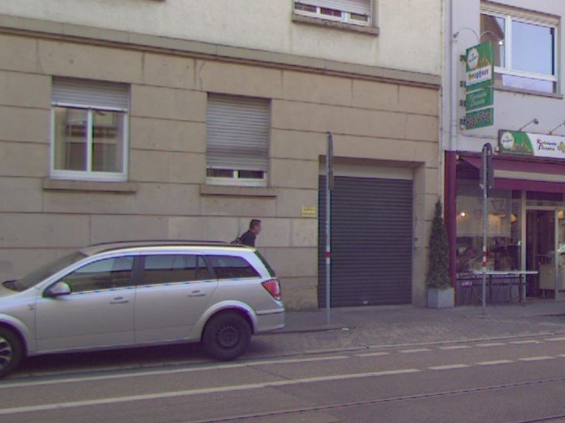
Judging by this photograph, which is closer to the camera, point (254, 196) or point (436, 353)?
point (436, 353)

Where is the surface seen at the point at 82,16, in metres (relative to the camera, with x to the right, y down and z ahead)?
(-3.19, -3.12, 14.09)

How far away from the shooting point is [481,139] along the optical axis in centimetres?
1471

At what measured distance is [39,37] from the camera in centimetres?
1383

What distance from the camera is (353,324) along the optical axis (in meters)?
13.0

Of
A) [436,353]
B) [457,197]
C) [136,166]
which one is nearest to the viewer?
[436,353]

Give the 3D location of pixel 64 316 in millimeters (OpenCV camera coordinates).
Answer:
(-2490, 1203, 10101)

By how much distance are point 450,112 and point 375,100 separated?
5.78 ft

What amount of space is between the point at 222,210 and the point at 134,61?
9.42 feet

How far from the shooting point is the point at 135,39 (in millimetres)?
14240

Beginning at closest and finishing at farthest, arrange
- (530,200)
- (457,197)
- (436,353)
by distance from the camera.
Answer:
1. (436,353)
2. (457,197)
3. (530,200)

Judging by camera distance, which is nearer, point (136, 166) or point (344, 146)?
point (136, 166)

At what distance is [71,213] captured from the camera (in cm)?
1397

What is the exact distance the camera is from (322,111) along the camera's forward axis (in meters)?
15.4

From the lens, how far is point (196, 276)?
35.0ft

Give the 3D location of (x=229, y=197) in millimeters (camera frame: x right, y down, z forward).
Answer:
(-905, -237, 14846)

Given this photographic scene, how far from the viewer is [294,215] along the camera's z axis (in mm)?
15242

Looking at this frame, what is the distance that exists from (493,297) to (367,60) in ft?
18.4

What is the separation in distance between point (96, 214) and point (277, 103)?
3.73 m

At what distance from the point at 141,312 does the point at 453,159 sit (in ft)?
29.1

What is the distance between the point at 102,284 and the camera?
10251 mm

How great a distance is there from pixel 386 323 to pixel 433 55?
617 centimetres

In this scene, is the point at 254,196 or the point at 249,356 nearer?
the point at 249,356
